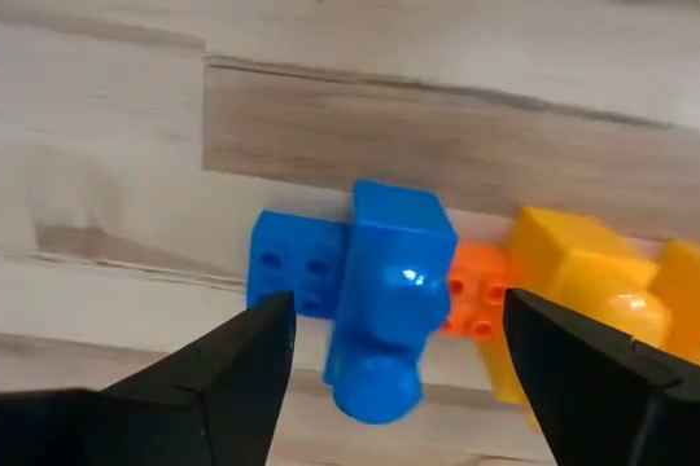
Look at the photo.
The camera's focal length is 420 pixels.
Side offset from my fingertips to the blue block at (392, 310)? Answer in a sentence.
In the left-right direction, the blue block at (392, 310) is displaced from the claw by 0.1 inches left.
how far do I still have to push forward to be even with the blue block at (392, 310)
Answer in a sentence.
Ignoring sideways offset, the blue block at (392, 310) is ahead of the fingertips along the tool axis by 0.3 inches.
